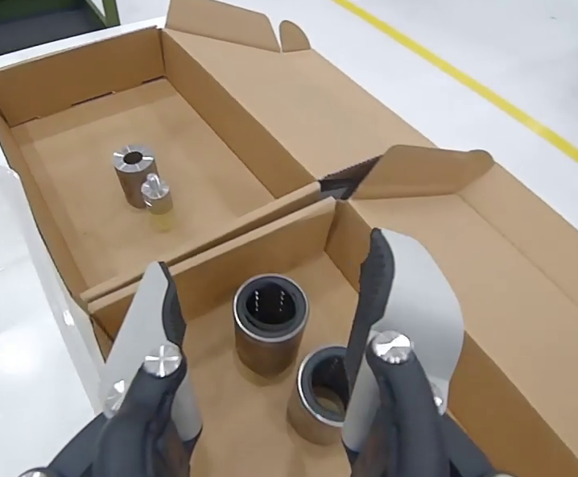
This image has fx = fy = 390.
what depth is pixel (48,20) at
Give it in centimetres. Leave out the unit.

99.6

Compute the norm of the vector from pixel (559,239) to pixel (48,20). Give it in centimetres. Leave out the unit.

122.0

How much distance separates the camera from pixel (109,161) in centimetres? Leave out the unit.

43.1

Measure the straight-line distance from pixel (262,54) to pixel (109,161). Give it in centimetres. Leave out the unit.

27.8

camera to pixel (397,168) distance pls
Give it in centimetres. Leave out the unit.

35.0

depth of pixel (149,136)
Give it in centimetres. Leave out the unit.

45.9

How far away from the viewer does pixel (559,239) sit in centimetres? Leave out the unit.

41.6

What distance separates pixel (302,80) from the camera in centimetres? Leave out the unit.

54.6

